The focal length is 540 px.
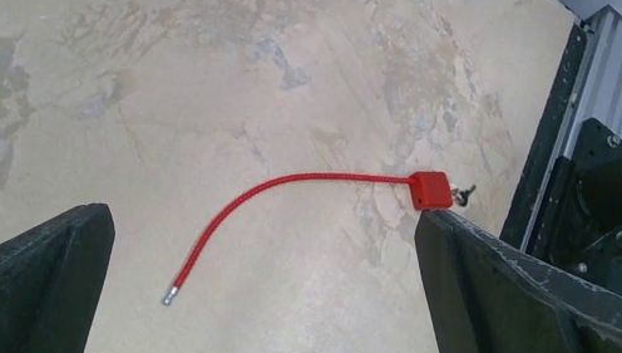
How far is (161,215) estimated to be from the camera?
0.398 m

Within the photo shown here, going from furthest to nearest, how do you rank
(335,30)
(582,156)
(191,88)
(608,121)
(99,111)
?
(608,121), (582,156), (335,30), (191,88), (99,111)

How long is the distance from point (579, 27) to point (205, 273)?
23.35 inches

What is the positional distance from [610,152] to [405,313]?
327 millimetres

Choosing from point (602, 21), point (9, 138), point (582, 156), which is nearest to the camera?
point (9, 138)

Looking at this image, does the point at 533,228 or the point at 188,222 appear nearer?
the point at 188,222

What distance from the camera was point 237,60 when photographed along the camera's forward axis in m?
0.463

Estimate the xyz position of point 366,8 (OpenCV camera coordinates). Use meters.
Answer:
(0.057, -0.173, 0.545)

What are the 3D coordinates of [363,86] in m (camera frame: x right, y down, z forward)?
(0.049, -0.086, 0.513)

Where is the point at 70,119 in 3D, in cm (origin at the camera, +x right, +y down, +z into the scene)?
(-17.7, -4.2, 38.9)

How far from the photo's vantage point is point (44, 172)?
0.372 meters

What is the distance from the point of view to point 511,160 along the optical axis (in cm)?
56.4

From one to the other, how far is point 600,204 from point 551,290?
0.522m

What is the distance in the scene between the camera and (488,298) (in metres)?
0.102

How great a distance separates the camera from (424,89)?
1.784 feet

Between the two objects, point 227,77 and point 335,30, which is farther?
point 335,30

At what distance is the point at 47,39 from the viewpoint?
0.398 meters

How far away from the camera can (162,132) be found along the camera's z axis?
0.416 metres

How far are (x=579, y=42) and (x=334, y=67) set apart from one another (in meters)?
0.370

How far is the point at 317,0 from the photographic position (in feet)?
1.709

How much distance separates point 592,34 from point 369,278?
480 mm

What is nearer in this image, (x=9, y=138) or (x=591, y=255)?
(x=9, y=138)

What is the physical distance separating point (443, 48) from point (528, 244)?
216 millimetres
